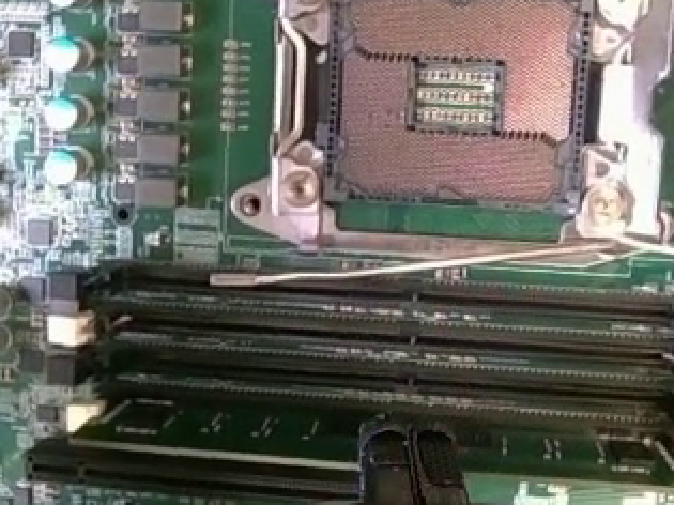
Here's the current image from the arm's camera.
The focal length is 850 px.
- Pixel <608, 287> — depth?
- Around 19.6 centimetres
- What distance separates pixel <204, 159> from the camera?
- Around 20.3 centimetres
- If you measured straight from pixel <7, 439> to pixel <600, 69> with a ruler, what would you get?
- Around 17.4 centimetres
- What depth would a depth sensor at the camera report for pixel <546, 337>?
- Around 19.7 centimetres
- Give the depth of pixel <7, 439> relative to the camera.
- Around 22.2 centimetres
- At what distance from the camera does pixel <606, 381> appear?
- Around 19.6 centimetres
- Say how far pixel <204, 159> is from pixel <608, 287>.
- Around 10.0 centimetres
